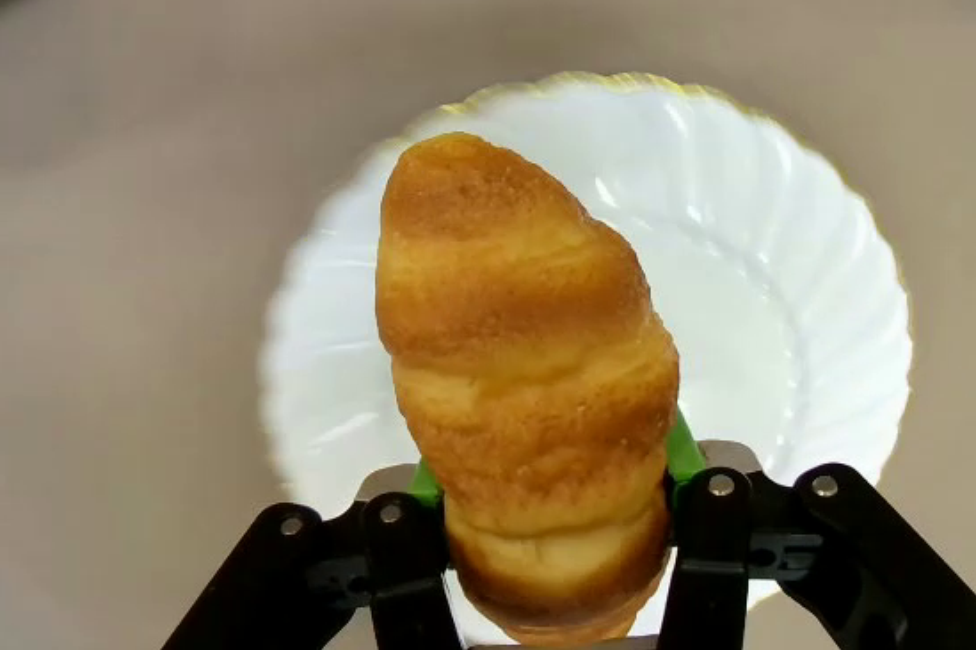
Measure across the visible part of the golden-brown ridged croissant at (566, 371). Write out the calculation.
Physical size ~ 4.8 cm
Opposite edges: (409, 427), (669, 336)
Apparent size = sqrt((669 - 409)**2 + (427 - 336)**2) = 275 px
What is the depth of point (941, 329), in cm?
19.7
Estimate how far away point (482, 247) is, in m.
0.102
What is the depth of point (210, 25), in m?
0.167
